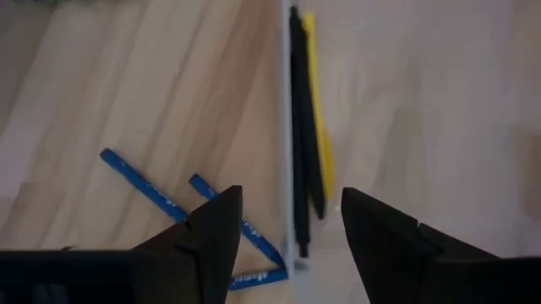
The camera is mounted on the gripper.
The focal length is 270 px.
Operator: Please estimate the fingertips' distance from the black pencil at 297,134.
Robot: 3.6 inches.
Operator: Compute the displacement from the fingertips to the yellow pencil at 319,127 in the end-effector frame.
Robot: Right by 1.0 inches, up by 0.2 inches, forward by 4.0 inches.
